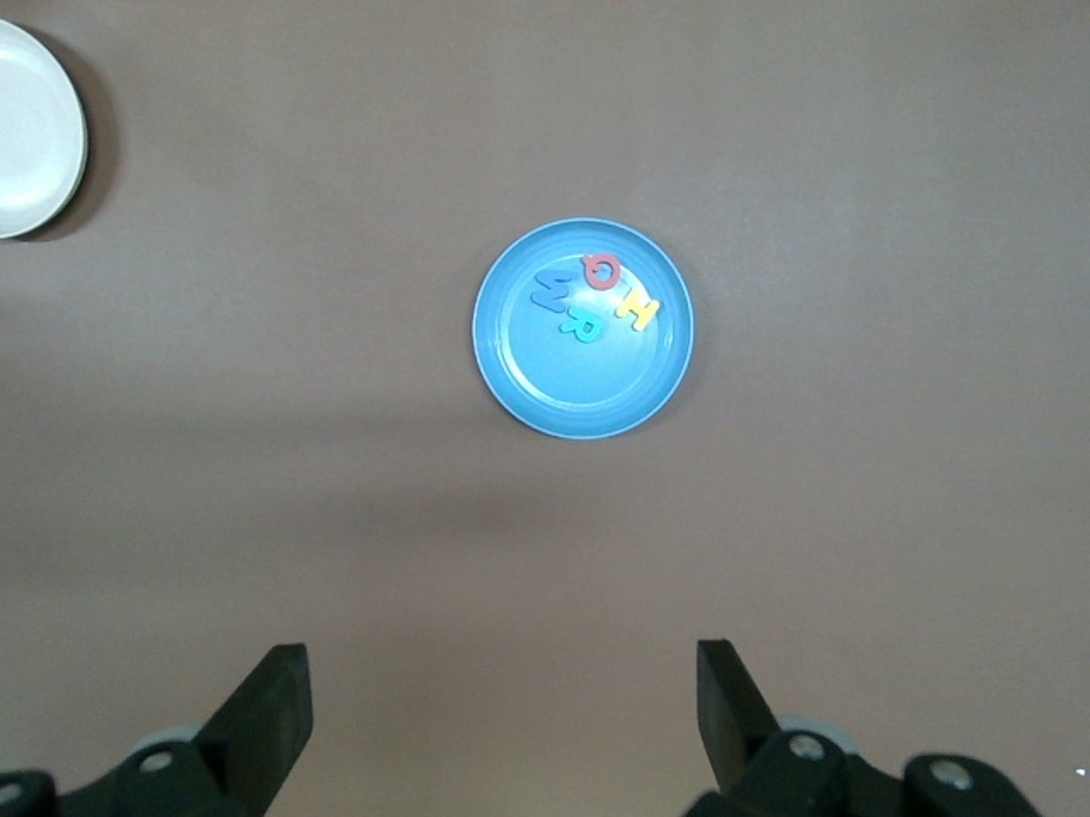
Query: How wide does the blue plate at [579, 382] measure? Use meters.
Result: 0.199m
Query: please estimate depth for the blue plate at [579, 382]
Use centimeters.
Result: 61.4cm
